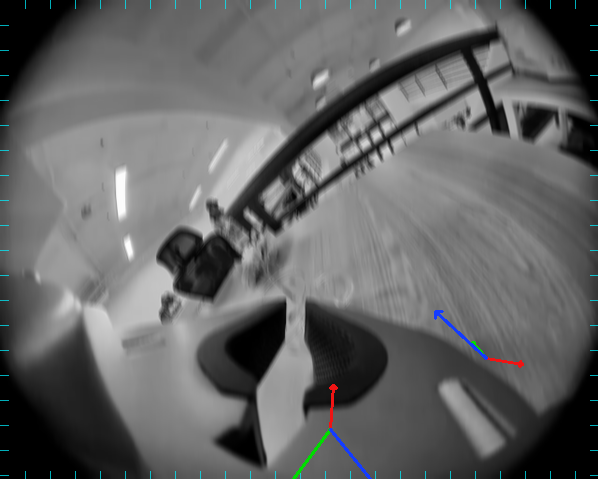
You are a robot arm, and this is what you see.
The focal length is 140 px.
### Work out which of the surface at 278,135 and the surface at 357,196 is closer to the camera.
the surface at 357,196

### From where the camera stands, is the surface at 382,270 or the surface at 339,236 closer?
the surface at 382,270

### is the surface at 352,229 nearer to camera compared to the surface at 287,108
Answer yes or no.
yes

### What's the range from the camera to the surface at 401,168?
around 29.6 cm

